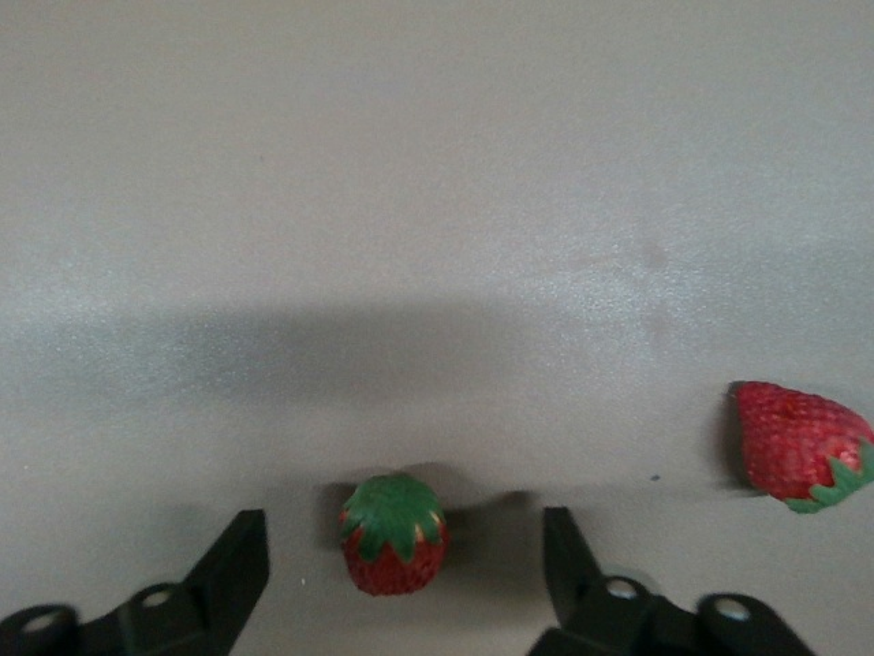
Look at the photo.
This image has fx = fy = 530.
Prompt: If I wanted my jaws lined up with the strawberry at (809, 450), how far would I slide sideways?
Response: right: 4.3 inches

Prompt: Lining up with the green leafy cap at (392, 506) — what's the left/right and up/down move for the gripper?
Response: left: 0.1 inches and up: 0.5 inches

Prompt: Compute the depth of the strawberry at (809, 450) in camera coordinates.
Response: 5.5 inches

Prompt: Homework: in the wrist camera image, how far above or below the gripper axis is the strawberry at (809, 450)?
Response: up: 1.2 inches

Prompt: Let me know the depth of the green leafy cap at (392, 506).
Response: 5.9 inches

